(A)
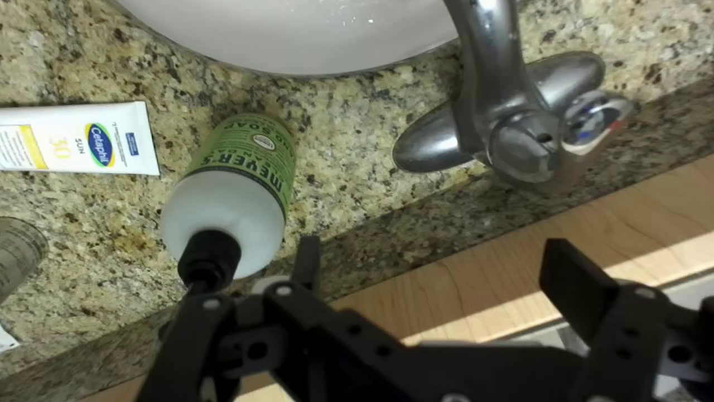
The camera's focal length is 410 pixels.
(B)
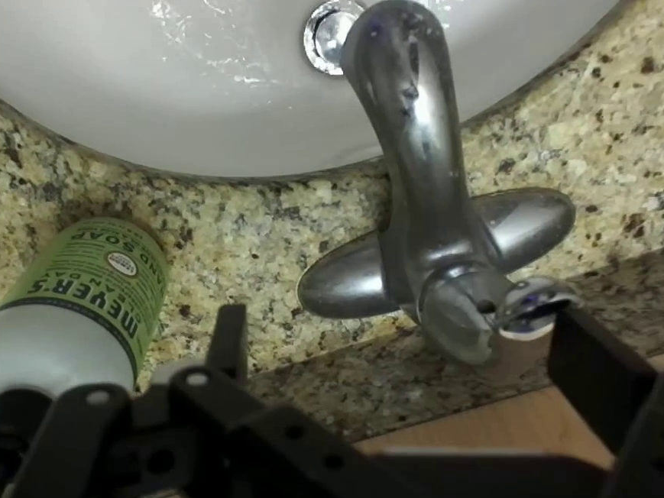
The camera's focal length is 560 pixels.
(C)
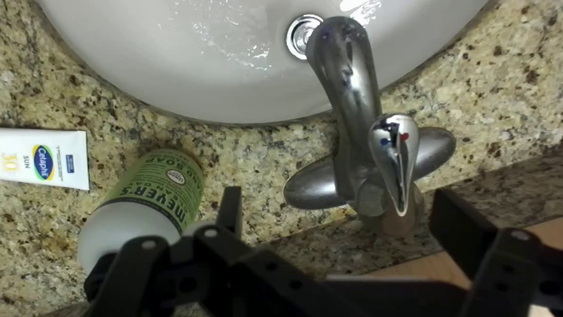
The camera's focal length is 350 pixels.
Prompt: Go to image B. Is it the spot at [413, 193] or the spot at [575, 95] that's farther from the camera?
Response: the spot at [575, 95]

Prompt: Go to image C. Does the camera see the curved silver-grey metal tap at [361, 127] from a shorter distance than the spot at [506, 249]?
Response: nope

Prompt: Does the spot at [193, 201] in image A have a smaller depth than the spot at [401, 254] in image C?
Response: yep

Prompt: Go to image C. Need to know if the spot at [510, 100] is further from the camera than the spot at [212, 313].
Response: yep

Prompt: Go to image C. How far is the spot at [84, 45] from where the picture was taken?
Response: 28.8 cm

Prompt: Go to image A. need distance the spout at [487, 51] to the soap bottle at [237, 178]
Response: 14.7 cm

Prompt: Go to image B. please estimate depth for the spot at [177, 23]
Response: 27.2 cm

